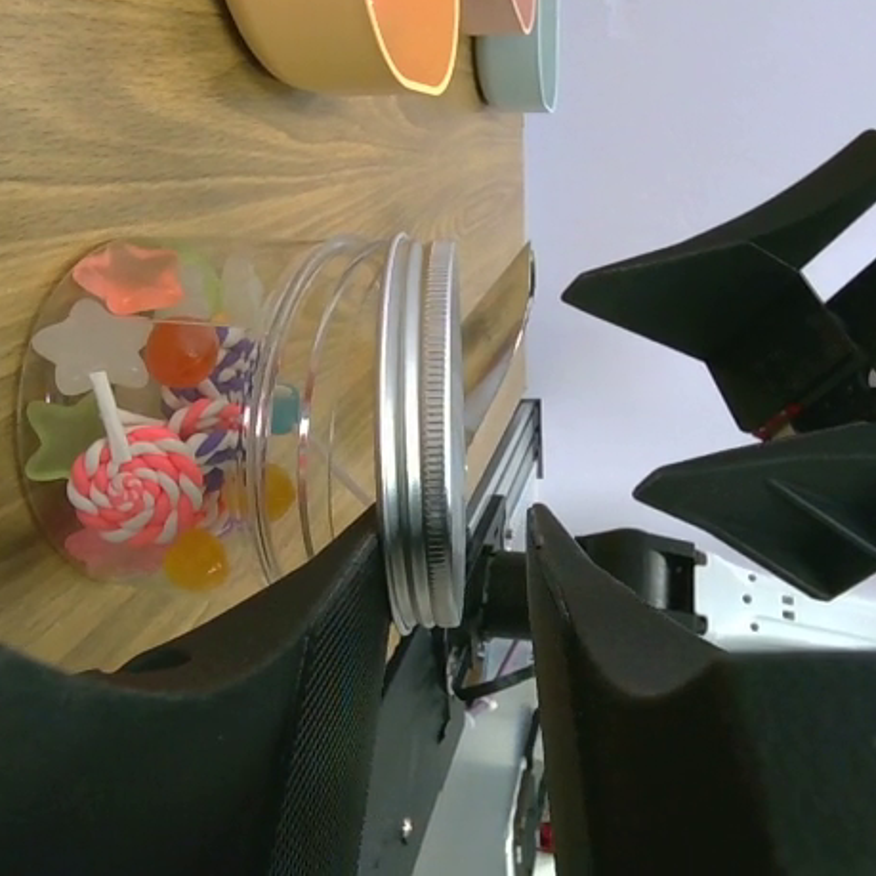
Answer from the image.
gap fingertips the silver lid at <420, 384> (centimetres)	4
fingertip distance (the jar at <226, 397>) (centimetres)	5
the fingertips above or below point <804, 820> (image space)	above
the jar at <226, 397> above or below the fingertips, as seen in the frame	above
